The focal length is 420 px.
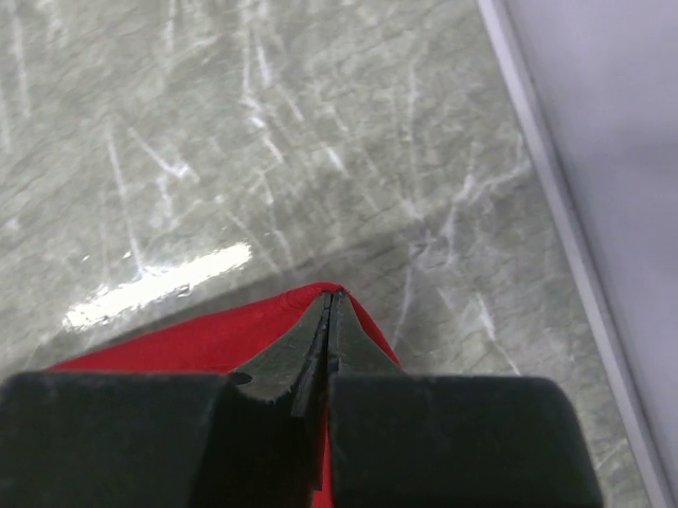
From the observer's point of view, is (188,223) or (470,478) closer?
(470,478)

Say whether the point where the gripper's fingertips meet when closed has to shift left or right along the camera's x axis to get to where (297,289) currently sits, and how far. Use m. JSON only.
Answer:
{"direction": "left", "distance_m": 0.027}

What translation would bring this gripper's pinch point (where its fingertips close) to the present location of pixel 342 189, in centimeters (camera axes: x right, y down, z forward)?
(0.3, -5.7, 11.1)

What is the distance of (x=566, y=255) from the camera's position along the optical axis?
10.16 inches

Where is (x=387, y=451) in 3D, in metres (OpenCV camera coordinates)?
(0.003, 0.015, 0.030)

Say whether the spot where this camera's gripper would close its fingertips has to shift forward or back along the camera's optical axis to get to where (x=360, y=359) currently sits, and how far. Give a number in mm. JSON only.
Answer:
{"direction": "back", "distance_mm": 62}

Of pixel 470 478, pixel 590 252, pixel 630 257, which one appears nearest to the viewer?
pixel 470 478

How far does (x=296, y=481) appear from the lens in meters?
0.07

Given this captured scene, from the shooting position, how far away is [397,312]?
0.27 metres

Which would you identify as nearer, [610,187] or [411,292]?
[610,187]

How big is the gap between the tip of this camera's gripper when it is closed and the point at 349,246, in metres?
0.12

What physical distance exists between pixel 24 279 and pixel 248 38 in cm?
21.7

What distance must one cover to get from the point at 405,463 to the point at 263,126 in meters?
0.25

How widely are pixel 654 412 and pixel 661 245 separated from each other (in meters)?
0.12

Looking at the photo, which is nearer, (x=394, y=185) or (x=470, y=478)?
(x=470, y=478)

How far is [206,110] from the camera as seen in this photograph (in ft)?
0.85

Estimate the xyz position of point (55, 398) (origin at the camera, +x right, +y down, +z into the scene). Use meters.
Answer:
(-0.023, 0.012, 0.033)

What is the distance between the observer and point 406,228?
26.1 centimetres

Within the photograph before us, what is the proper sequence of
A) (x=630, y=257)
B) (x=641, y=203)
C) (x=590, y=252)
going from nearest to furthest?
1. (x=641, y=203)
2. (x=630, y=257)
3. (x=590, y=252)

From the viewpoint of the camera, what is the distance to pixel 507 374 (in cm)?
26.8

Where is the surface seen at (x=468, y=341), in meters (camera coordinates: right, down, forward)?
(0.078, 0.057, 0.267)

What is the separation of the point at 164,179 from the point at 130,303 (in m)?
0.09

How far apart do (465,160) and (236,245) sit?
0.15m

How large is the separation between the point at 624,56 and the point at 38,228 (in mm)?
346

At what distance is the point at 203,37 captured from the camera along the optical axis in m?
0.25

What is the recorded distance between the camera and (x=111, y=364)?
249 millimetres

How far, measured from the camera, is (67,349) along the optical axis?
28.0cm
